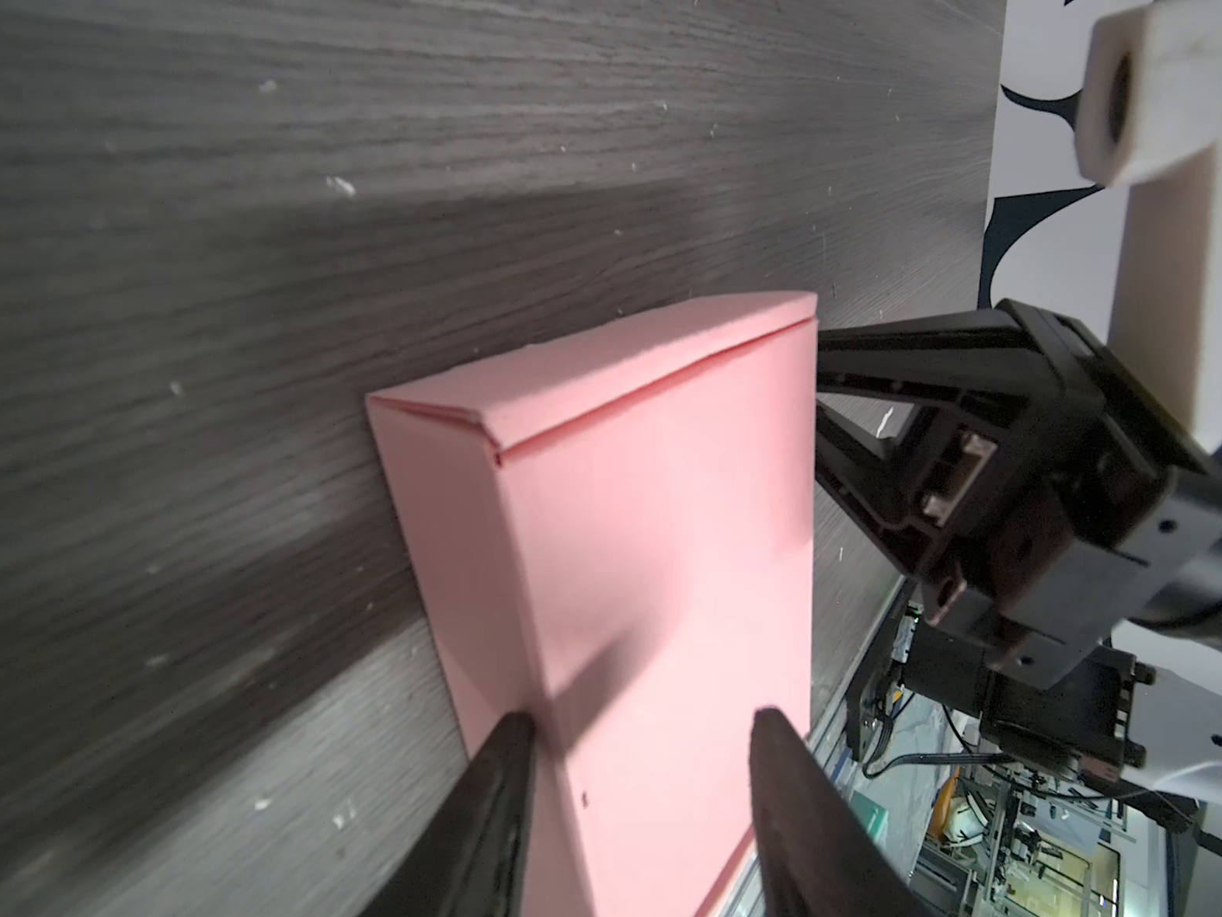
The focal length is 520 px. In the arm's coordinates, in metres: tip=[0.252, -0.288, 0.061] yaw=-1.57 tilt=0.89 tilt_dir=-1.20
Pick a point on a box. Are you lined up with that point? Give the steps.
Box: pixel (596, 464)
Going straight down, the gripper lands at: (605, 728)
Gap right in the picture ≈ -0.002 m
Gap up in the picture ≈ 0.048 m
Picture right, in the arm's axes = (cos(yaw), sin(yaw)) = (cos(-1.57), sin(-1.57)) = (0.001, -1.000)
Picture up, in the arm's axes = (-sin(yaw), cos(yaw)) = (1.000, 0.001)
Move = gap right × picture right + gap up × picture up = -0.002 × (0.001, -1.000) + 0.048 × (1.000, 0.001) = (0.048, 0.002) m
Target = tip + move = (0.252, -0.288) + (0.048, 0.002) = (0.300, -0.286) m
Distance to move = √(0.048² + 0.002²) = 0.048 m
Lined up (within 0.02 m)? 0.048 ≥ 0.02, so no
